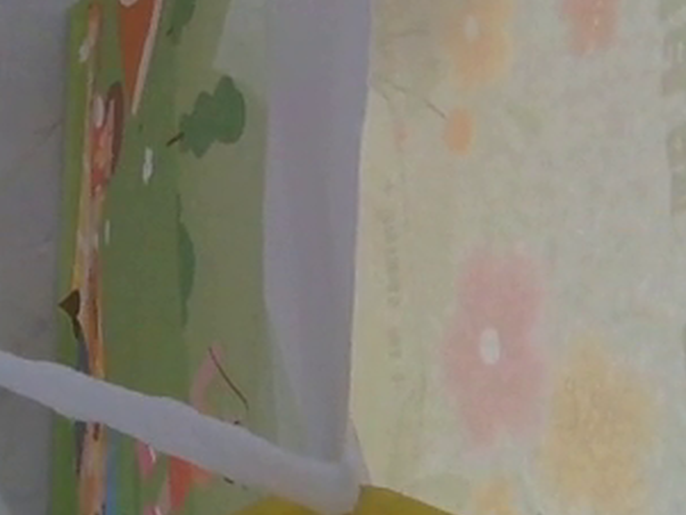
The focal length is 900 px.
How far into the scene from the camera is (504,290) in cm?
32.3

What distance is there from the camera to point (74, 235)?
11.85 inches

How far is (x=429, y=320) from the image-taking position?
33.2cm

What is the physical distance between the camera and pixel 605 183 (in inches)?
11.96

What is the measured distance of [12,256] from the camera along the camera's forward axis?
0.314 meters

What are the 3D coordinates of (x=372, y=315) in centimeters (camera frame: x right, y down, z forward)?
(1.1, 2.1, 33.0)

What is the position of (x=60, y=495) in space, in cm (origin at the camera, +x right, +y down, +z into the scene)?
(-9.4, 7.9, 30.1)

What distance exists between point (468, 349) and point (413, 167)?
0.070 metres

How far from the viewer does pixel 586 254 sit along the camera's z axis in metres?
0.308

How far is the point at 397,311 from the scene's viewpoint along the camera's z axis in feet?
1.088

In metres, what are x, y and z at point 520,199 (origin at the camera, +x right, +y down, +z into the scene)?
(0.064, -0.021, 0.322)

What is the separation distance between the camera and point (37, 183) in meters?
0.320

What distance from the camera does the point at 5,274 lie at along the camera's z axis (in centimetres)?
31.2
